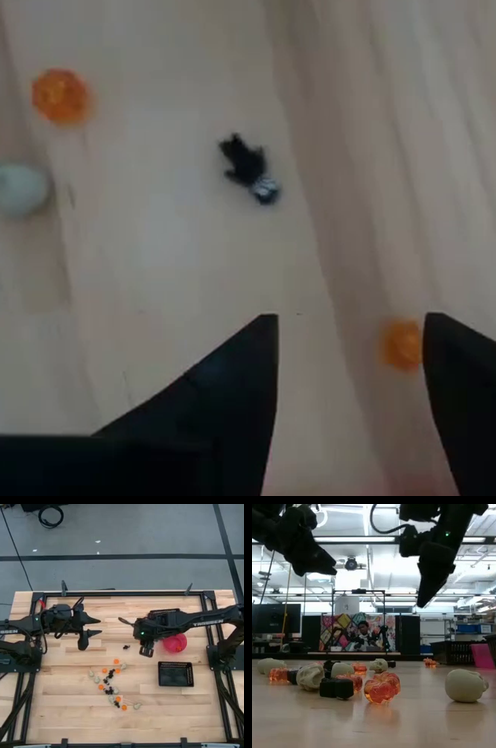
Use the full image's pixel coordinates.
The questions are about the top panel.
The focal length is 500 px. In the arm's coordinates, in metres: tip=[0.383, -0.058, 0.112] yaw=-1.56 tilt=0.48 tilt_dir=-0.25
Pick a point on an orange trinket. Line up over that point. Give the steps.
Orange trinket: pixel (400, 344)
Going straight down, the gripper lands at: (284, 319)
Error right in the image ≈ 0.054 m
Error up in the image ≈ -0.012 m
Image right, in the arm's axes = (cos(yaw), sin(yaw)) = (cos(-1.56), sin(-1.56)) = (0.011, -1.000)
Image up, in the arm's axes = (-sin(yaw), cos(yaw)) = (1.000, 0.011)
Move = error right × image right + error up × image up = 0.054 × (0.011, -1.000) + (-0.012) × (1.000, 0.011) = (-0.011, -0.054) m
Goal = tip + move = (0.383, -0.058) + (-0.011, -0.054) = (0.372, -0.112) m
Length of the move = √((-0.011)² + (-0.054)²) = 0.055 m
Lined up before moving (within 0.02 m)? 0.055 ≥ 0.02, so no
